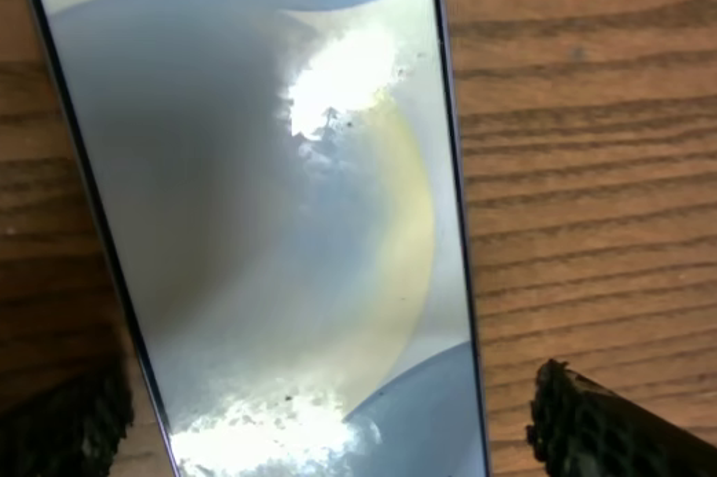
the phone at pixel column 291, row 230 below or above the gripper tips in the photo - above
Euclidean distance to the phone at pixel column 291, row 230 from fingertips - 4 centimeters
